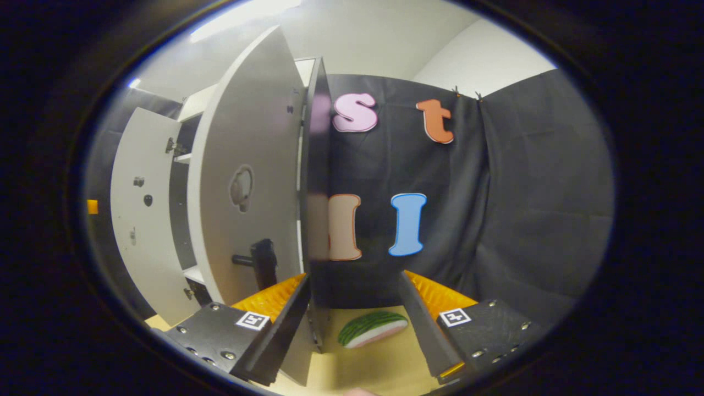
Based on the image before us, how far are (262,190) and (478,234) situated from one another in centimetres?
99.2

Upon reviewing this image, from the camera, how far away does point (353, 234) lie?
2.497ft

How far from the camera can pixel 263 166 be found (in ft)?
0.683

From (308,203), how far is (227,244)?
0.243 metres

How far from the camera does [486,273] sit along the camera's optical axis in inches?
26.29

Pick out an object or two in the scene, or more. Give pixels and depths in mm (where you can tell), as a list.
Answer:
- wooden table [380, 368]
- watermelon slice [372, 328]: 517 mm

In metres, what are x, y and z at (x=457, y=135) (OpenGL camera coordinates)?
(0.547, 0.393, -0.738)

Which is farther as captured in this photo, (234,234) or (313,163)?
(313,163)

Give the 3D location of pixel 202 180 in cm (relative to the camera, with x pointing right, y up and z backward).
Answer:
(-11.6, 1.9, -9.8)

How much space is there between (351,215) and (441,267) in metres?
0.574

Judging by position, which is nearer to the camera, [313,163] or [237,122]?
[237,122]

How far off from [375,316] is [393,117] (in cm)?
101.3

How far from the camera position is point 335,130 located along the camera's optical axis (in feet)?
2.351

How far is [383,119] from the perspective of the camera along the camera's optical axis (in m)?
0.721

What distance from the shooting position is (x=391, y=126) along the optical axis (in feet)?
2.378

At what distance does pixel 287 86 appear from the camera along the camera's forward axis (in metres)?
0.240

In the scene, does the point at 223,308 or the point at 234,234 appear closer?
the point at 223,308

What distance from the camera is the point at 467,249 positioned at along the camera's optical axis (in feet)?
2.560
